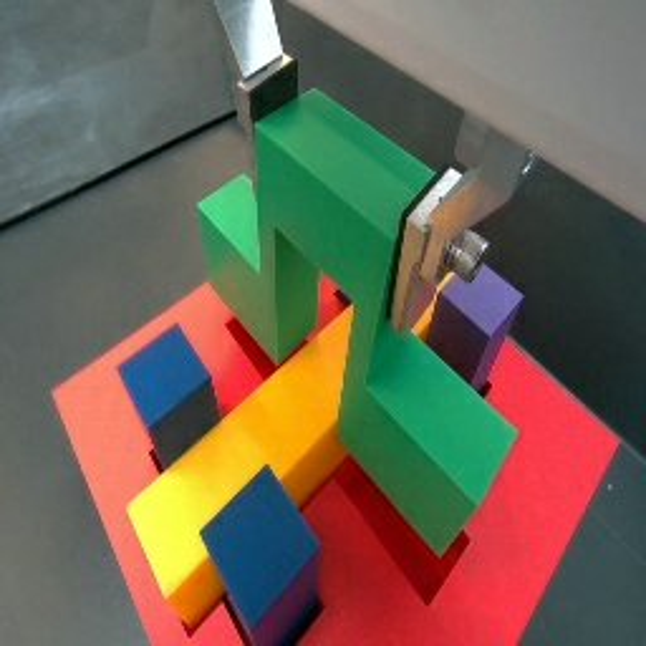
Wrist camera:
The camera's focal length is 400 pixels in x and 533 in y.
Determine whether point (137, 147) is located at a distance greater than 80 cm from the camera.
nope
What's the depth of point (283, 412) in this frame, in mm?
188 mm.
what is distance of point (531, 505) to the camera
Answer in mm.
Roughly 197 mm from the viewpoint.
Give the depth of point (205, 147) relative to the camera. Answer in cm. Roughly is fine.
Point (205, 147) sits about 45 cm away.
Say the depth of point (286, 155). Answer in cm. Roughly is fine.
The depth is 12 cm.
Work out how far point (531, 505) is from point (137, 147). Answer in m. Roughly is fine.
I get 0.43 m.
